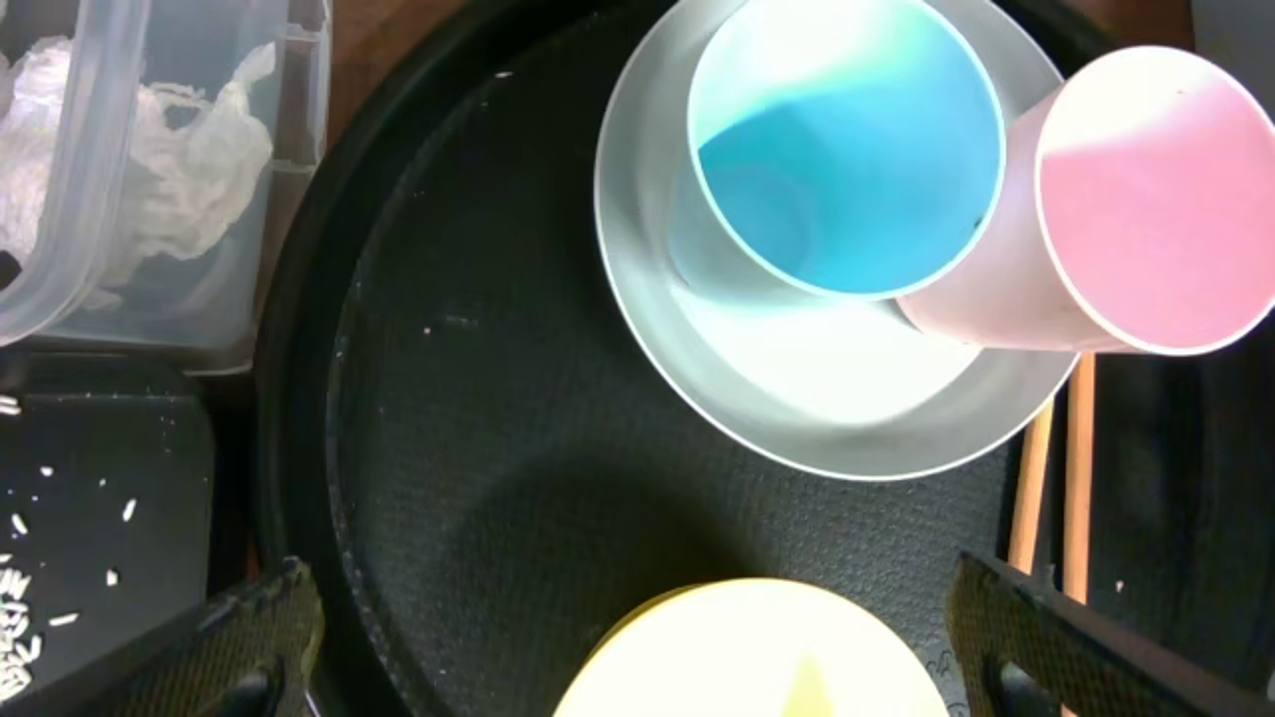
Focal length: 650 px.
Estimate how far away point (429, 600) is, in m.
0.21
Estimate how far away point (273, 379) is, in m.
0.19
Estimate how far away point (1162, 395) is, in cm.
25.5
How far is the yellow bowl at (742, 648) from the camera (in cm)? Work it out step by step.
Physical size ≈ 8.7 cm
Edges: (596, 648), (907, 648)
Apparent size = 907 - 596 = 311 px
Depth = focal length * physical size / apparent size = 650 * 8.7 / 311 = 18.2 cm
